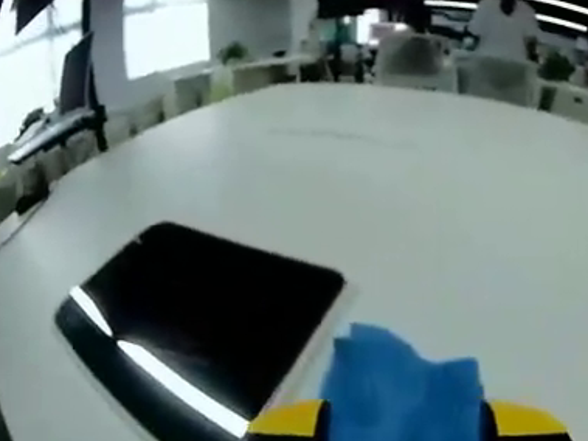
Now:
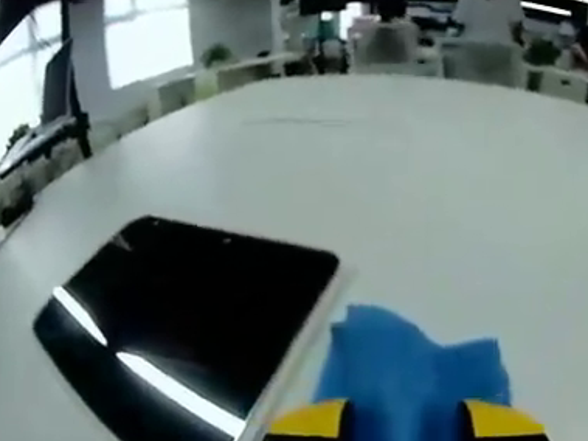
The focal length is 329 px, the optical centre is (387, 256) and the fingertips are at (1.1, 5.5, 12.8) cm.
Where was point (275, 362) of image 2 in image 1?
[284, 369]
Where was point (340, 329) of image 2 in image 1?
[342, 343]
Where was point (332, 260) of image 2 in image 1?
[338, 278]
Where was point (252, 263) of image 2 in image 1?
[263, 276]
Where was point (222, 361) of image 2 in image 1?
[233, 365]
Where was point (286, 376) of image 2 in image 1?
[293, 382]
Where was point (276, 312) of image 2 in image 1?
[286, 324]
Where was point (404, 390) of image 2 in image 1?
[395, 399]
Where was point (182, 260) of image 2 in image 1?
[198, 267]
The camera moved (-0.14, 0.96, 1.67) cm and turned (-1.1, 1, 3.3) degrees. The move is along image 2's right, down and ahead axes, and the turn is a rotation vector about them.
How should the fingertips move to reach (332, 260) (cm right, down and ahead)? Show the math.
Same point in image 1: (338, 278)
Lens distortion: small
With the camera's turn undone = (338, 278) rotated by (1.1, -1, -3.3) degrees = (333, 275)
Disparity in y = 275 − 260 = 15 px
Pixels from centre = 275 − 256 = 19 px
Depth = (focal length × move down − pixels from centre × move ahead) / disparity = (329 × 0.96 − 19 × 1.67) / 15 = (315.84 − 31.73) / 15 = 284.11 / 15 = 18.9 cm
Right of the camera = (x − centre x) × depth / focal length = (332 − 387) × 18.9 / 329 = -3.2 cm
Down from the camera = (y − centre y) × depth / focal length = (260 − 256) × 18.9 / 329 = 0.2 cm
Offset = (right, down, depth) − fingertips = (-3.2, 0.2, 18.9) − (1.1, 5.5, 12.8) = (-4.3, -5.3, 6.1) cm
Between the fingers? no
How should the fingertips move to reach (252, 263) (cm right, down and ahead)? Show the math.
Same point in image 1: (263, 276)
Lens distortion: too large to triangulate
Depth ≈ 19.7 cm
Right of the camera ≈ -8.6 cm
Down from the camera ≈ 0.4 cm
Offset = (right, down, depth) − fingertips = (-8.6, 0.4, 19.7) − (1.1, 5.5, 12.8) = (-9.7, -5.1, 6.9) cm
Between the fingers? no
